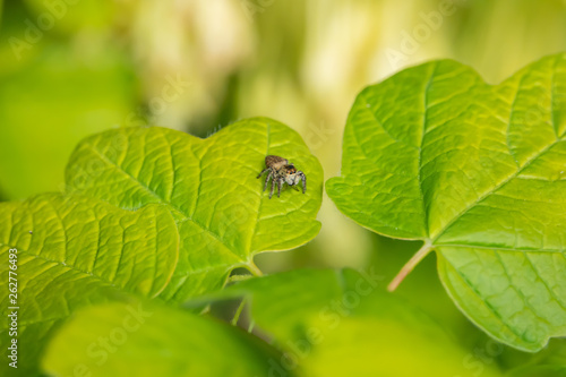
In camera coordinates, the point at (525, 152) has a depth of 118 millimeters.
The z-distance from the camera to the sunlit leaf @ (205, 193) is 117 millimeters.
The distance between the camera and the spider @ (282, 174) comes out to 129 millimeters.
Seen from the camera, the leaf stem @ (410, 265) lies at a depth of 109 millimeters.
